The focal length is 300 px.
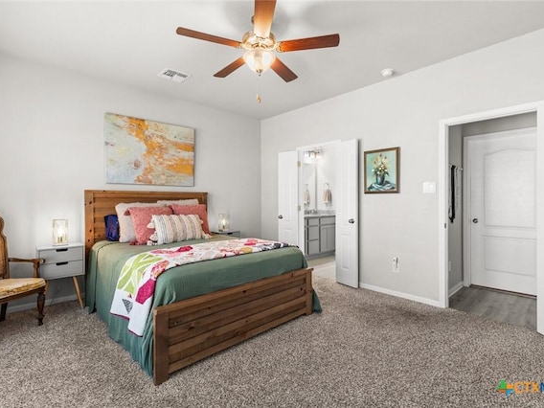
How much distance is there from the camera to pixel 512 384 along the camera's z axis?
1.91 metres

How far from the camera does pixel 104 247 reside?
315 cm

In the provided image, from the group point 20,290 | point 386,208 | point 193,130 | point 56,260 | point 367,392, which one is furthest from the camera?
point 193,130

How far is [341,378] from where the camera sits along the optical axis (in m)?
1.98

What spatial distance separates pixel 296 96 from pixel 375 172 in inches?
62.0

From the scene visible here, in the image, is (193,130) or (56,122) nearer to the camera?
(56,122)

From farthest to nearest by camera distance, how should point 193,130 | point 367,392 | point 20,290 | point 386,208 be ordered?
1. point 193,130
2. point 386,208
3. point 20,290
4. point 367,392

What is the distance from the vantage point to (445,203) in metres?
3.21

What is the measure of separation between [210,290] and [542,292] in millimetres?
2831

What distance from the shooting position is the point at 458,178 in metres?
4.10

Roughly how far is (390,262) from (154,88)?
3814mm

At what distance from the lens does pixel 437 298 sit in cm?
330

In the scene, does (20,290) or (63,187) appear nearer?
(20,290)

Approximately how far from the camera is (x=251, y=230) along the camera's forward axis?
5375 mm

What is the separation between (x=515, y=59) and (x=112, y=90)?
4415 millimetres

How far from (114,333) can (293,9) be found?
2.99m

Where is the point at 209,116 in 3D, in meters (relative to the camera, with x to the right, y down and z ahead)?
(-1.01, -1.41, 4.75)

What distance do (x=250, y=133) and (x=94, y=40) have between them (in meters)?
2.91

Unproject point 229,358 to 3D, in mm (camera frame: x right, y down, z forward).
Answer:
(-322, 1167, 2233)

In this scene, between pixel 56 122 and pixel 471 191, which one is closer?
pixel 56 122

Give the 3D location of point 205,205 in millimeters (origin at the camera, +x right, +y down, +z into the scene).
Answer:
(-996, 21, 4422)

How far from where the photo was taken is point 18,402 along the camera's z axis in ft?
5.75

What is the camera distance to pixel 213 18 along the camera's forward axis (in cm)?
243
